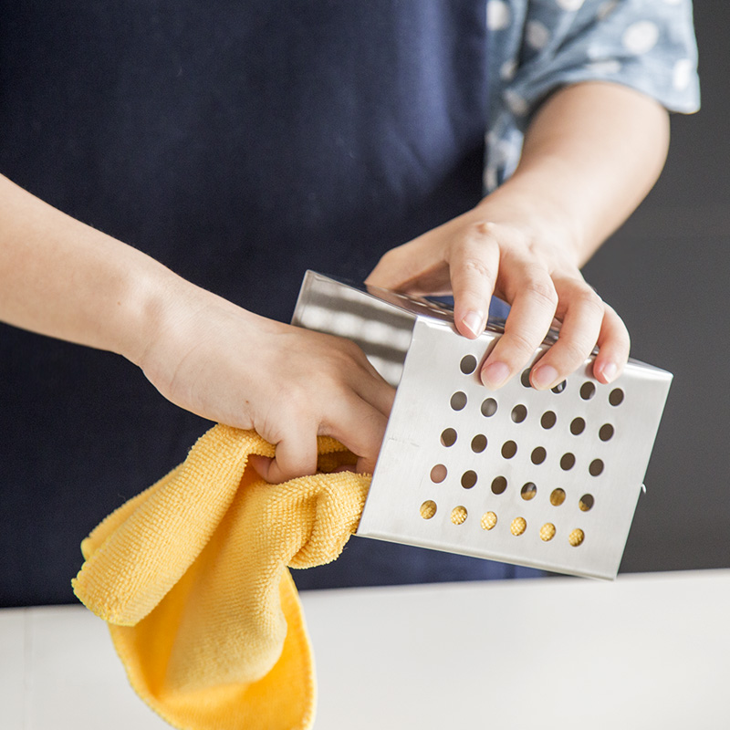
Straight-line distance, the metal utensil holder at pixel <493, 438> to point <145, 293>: 19 cm.
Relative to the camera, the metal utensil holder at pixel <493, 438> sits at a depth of 55 cm.
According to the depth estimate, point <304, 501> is 56 cm from the camera.
